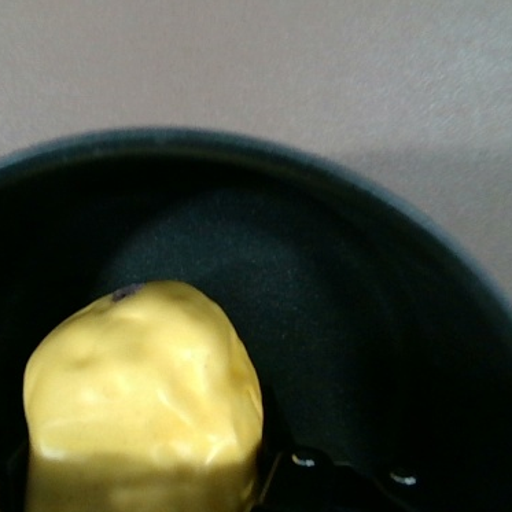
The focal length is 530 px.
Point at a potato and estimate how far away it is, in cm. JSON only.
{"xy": [143, 415], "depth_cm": 11.5}
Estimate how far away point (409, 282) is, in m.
0.160
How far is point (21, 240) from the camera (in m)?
0.178
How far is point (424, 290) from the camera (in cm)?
14.3
